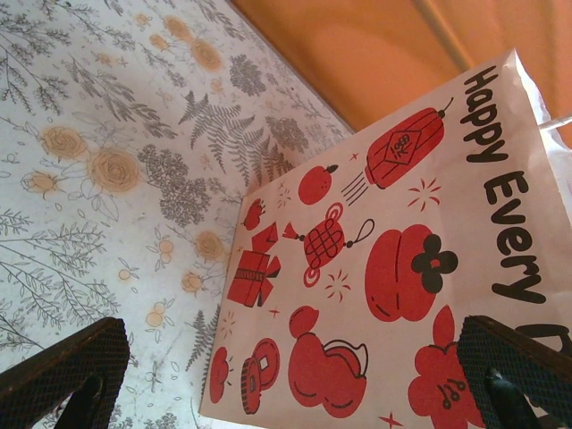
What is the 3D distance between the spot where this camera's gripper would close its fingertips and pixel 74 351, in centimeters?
5.2

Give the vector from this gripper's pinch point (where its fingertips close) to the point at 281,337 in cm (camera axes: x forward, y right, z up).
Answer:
(14.5, -0.5, -5.2)

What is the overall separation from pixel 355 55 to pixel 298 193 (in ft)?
1.090

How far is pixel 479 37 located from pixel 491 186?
410mm

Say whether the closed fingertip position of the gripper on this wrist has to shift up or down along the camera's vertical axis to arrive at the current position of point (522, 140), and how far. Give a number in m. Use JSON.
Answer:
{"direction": "up", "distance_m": 0.068}

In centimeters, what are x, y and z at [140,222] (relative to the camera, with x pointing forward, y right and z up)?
(29.4, -12.3, -0.7)

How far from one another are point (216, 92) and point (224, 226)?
16.2 cm

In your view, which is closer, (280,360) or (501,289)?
(501,289)

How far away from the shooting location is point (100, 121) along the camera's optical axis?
0.974ft

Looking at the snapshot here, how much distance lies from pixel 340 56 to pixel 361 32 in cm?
4.7

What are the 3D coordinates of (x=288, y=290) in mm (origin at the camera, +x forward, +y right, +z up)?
(255, 1, -56)

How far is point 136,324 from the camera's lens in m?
0.266

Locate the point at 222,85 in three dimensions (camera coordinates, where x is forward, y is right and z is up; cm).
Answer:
(41.1, -7.5, 15.2)

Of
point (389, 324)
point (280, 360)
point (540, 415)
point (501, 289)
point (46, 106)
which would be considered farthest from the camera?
point (46, 106)

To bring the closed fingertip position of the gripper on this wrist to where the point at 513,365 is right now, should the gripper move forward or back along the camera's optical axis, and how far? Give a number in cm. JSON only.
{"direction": "back", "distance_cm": 2.3}

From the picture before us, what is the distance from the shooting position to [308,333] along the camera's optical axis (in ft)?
0.733

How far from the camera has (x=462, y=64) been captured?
0.501 metres

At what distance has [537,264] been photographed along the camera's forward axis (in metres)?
0.142

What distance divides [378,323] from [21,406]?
16.3cm

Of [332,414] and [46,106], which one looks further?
[46,106]

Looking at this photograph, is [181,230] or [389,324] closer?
[389,324]

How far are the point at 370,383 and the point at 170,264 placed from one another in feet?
0.633

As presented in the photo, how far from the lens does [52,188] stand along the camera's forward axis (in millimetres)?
257

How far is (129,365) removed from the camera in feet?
0.835

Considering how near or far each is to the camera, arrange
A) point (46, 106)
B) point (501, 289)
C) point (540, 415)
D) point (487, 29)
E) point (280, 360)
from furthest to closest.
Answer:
point (487, 29) > point (46, 106) > point (280, 360) > point (501, 289) > point (540, 415)

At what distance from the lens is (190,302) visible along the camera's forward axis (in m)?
0.301

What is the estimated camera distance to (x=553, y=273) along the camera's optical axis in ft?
0.447
